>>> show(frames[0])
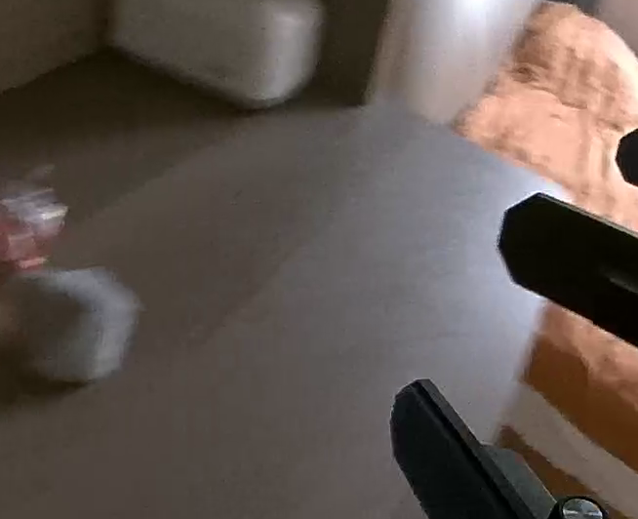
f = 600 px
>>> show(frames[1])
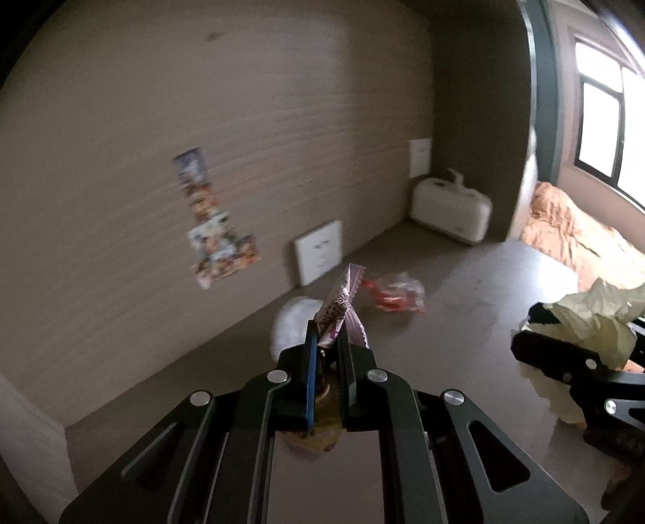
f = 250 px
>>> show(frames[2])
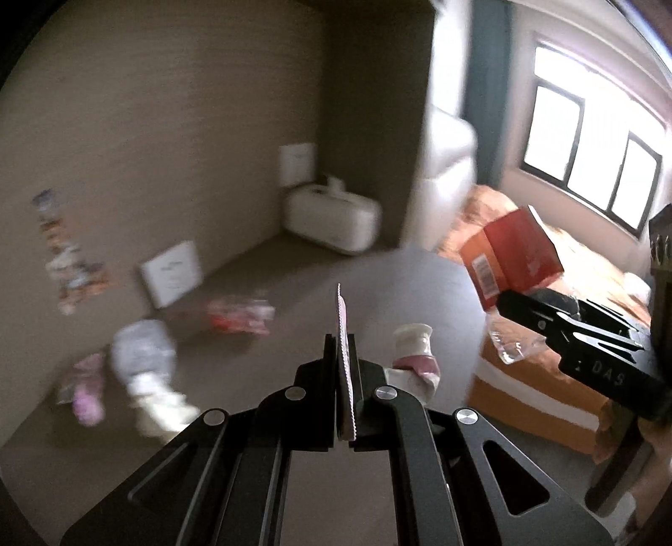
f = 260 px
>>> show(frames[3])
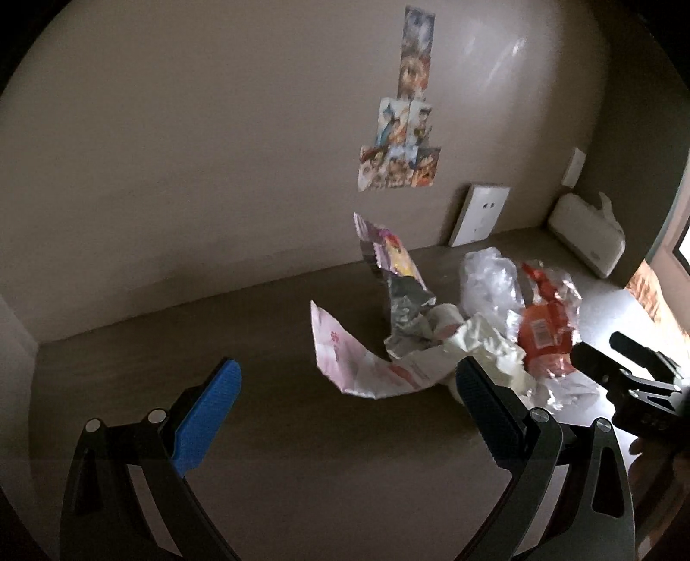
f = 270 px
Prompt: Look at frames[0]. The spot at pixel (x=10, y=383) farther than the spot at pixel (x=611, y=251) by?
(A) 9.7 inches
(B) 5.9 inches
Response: (B)

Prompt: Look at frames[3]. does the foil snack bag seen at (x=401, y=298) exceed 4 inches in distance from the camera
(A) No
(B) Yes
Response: (B)

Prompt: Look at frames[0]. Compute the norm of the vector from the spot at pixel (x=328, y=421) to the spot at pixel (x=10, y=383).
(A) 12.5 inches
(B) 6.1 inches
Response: (B)

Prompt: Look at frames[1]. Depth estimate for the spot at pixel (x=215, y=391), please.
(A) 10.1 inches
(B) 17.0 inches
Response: (A)

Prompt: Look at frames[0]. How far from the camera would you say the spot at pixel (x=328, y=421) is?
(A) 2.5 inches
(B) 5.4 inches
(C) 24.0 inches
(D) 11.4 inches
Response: (D)

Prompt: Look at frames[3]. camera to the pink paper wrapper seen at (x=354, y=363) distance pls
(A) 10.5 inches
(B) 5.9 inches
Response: (B)

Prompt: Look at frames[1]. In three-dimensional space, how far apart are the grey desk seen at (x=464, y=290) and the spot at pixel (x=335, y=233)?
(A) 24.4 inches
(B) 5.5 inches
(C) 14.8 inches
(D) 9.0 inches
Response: (D)

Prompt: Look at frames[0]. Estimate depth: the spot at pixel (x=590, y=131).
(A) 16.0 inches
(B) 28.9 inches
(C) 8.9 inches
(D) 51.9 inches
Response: (D)

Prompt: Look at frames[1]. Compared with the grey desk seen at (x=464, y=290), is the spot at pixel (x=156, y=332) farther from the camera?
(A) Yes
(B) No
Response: (B)

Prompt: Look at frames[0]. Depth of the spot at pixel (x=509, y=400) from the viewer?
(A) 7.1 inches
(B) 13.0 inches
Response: (B)

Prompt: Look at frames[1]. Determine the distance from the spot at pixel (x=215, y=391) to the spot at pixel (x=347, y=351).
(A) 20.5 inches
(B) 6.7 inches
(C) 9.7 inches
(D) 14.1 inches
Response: (C)

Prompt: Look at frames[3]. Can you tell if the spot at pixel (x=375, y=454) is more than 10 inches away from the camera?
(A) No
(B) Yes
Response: (A)

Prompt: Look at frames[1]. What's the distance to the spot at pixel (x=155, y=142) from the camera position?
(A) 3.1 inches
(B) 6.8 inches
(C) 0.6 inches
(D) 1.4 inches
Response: (B)

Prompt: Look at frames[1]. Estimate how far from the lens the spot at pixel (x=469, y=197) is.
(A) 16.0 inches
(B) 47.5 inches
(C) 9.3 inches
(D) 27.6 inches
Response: (A)

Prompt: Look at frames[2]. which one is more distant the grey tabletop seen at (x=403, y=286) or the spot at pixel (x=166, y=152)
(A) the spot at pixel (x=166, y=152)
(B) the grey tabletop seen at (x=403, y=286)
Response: (B)

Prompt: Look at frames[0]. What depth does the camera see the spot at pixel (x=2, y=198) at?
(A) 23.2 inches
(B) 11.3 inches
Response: (B)

